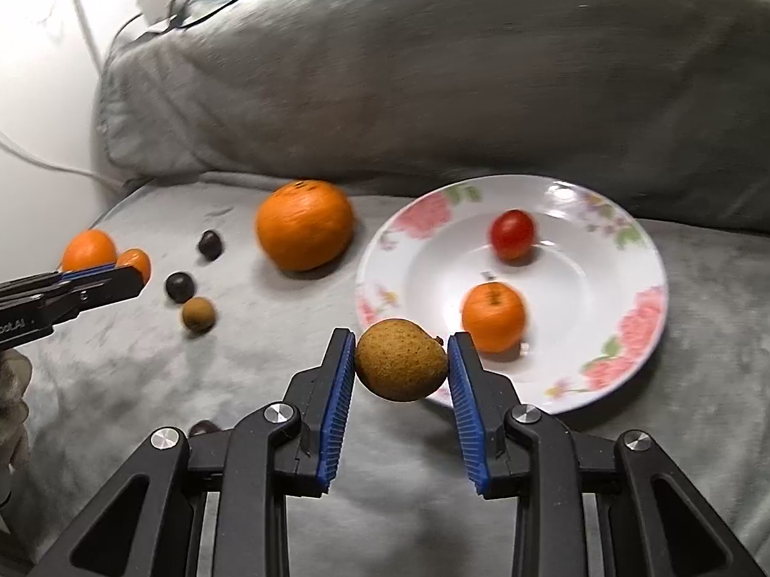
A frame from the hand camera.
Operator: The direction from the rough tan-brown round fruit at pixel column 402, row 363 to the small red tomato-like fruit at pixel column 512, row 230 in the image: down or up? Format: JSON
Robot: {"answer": "up"}
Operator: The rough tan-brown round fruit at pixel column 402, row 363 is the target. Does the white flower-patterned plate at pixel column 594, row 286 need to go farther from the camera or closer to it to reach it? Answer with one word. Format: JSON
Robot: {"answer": "closer"}
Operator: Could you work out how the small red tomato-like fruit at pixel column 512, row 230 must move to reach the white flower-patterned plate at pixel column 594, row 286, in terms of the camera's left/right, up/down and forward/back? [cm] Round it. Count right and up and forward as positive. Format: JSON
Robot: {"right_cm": 5, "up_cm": -3, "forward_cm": -2}
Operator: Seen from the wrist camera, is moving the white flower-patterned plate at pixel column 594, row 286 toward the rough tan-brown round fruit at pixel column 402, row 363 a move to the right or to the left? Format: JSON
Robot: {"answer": "left"}
